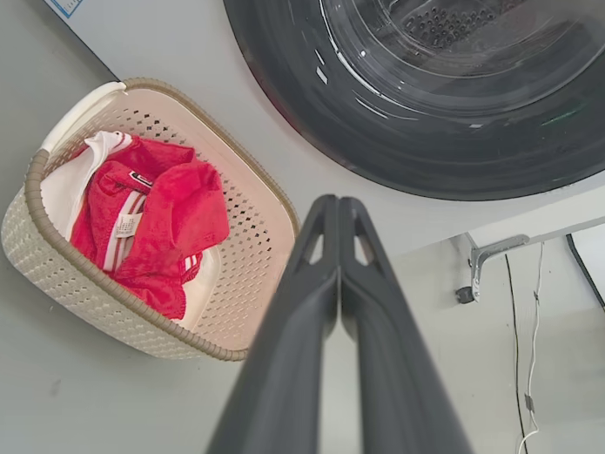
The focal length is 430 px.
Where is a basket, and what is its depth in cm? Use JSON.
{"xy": [142, 108], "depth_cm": 43.2}
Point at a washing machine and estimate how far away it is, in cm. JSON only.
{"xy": [479, 18], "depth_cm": 43.9}
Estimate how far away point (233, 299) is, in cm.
50.7
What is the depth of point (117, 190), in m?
0.420
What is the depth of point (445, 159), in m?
0.454
